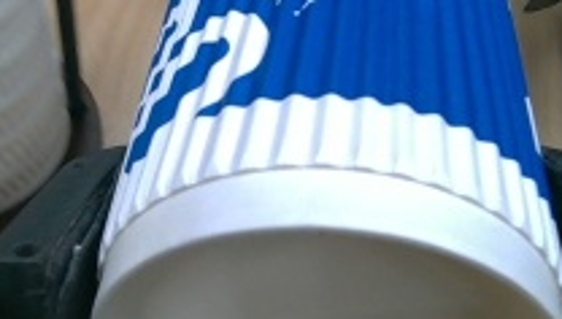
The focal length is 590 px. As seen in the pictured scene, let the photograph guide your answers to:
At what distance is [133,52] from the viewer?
0.888 ft

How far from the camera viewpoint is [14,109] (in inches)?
6.78

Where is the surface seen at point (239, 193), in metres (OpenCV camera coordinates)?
(-0.004, 0.003, 0.054)

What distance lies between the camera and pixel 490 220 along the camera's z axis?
0.06 m

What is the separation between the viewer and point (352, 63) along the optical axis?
63 mm

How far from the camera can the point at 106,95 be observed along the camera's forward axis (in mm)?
252

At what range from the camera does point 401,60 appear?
6.5 centimetres

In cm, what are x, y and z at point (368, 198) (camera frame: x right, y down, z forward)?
(0.8, 0.3, 5.2)

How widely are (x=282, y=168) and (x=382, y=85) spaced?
16mm

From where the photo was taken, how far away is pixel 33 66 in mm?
173

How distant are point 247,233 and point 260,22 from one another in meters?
0.03

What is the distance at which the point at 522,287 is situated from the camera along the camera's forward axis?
0.06 m

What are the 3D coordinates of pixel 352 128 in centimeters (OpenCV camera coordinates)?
(0.7, -0.3, 5.7)

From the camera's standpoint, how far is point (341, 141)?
2.18 inches
